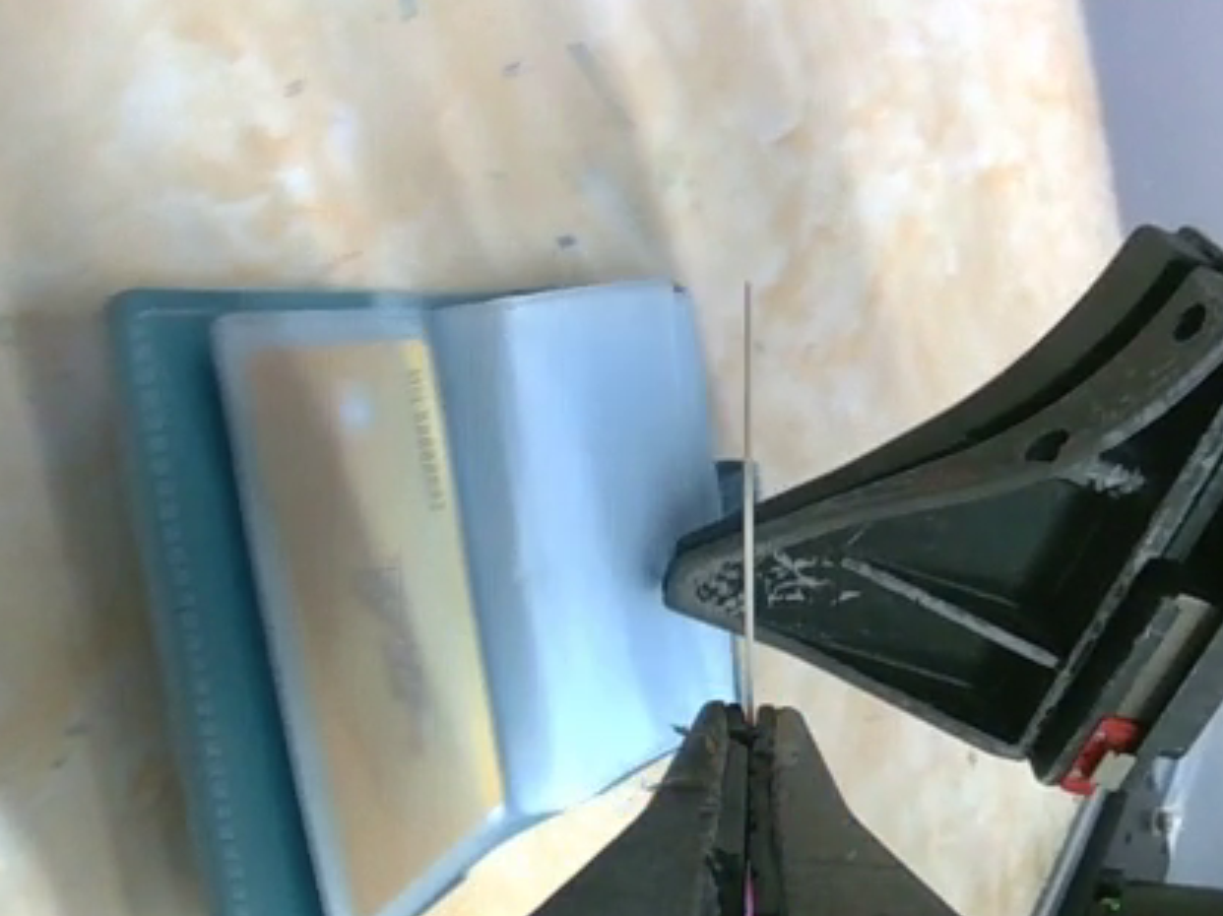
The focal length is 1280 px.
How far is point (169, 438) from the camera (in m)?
0.166
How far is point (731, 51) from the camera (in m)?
0.325
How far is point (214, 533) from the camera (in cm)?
17.2
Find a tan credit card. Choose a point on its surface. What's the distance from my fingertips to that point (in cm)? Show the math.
Where the fingertips would meet: pixel (750, 736), depth ≈ 14.9 cm
Tan credit card: pixel (358, 562), depth ≈ 19.7 cm
Forward = object depth - fingertip depth = 19.7 - 14.9 = 4.8 cm
Right of the fingertips ≈ -6.1 cm
Down from the fingertips ≈ -2.0 cm
Straight-line distance = √(forward² + right² + down²) = √(4.8² + (-6.1)² + (-2.0)²) = 8.0 cm
